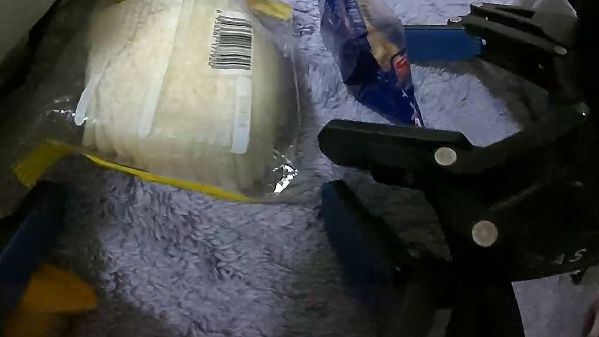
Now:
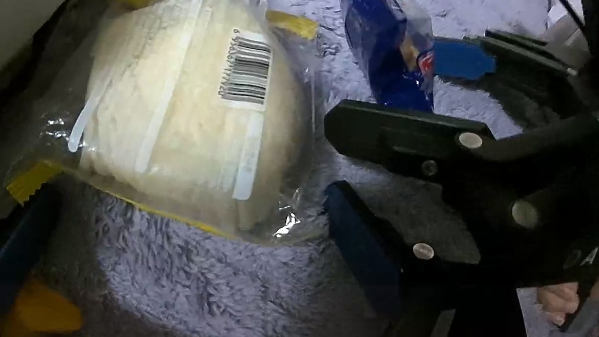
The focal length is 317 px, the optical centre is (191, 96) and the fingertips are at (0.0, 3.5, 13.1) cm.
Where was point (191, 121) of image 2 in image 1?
[186, 89]
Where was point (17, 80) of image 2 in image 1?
[13, 78]
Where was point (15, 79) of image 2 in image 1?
[11, 77]
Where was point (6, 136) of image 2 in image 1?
[7, 127]
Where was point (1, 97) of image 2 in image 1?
out of view
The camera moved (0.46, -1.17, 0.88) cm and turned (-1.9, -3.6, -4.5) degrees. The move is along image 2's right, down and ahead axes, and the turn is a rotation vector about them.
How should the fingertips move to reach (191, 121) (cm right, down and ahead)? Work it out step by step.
Same point in image 1: (186, 89)
Lens distortion: small
Corrected for the turn = (186, 89) rotated by (1.9, 3.6, 4.5) degrees = (207, 79)
Parallax in y = 79 − 121 = -42 px
Pixels from centre = 79 − 96 = -17 px
Depth = (focal length × move down − pixels from centre × move ahead) ÷ parallax = (317 × (-1.17) − (-17) × 0.88) ÷ (-42) = (-370.89 − (-14.96)) ÷ (-42) = -355.93 ÷ (-42) = 8.5 cm
Right of the camera = (x − centre x) × depth ÷ focal length = (191 − 191) × 8.5 ÷ 317 = 0.0 cm
Down from the camera = (y − centre y) × depth ÷ focal length = (121 − 96) × 8.5 ÷ 317 = 0.7 cm
From the fingertips = (right, down, depth) − fingertips = (0.0, 0.7, 8.5) − (0.0, 3.5, 13.1) = (0.0, -2.8, -4.6) cm
Between the fingers? no
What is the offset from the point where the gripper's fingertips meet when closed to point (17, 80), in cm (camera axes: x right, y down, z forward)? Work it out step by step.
Same point in image 1: (13, 78)
Lens distortion: too large to triangulate
Depth by eye ≈ 12.9 cm
Right of the camera ≈ -8.0 cm
Down from the camera ≈ -0.7 cm
From the fingertips = (right, down, depth) − fingertips = (-8.0, -0.7, 12.9) − (0.0, 3.5, 13.1) = (-8.0, -4.2, -0.2) cm
Between the fingers? no
